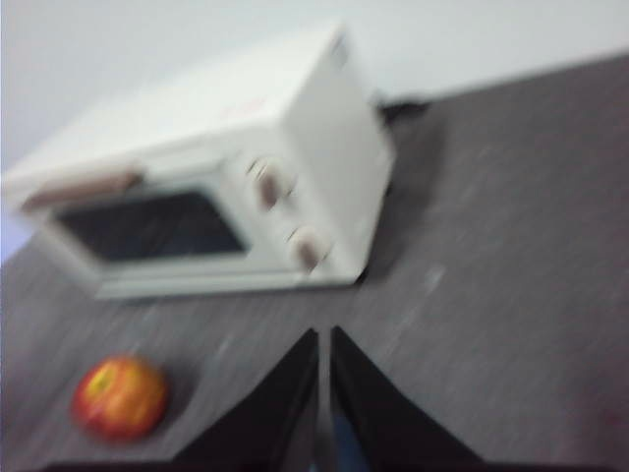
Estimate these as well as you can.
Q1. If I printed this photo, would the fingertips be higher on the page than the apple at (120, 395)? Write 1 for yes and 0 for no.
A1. 1.

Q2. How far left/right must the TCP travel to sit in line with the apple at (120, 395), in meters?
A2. Something like 0.168m left.

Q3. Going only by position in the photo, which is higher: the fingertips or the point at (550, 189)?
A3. The point at (550, 189) is higher in the photo.

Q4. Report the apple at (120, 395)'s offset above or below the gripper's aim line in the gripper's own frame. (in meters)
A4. Moving 0.186m down aligns it.

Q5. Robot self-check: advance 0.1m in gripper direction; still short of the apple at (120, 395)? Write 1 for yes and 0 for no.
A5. 1

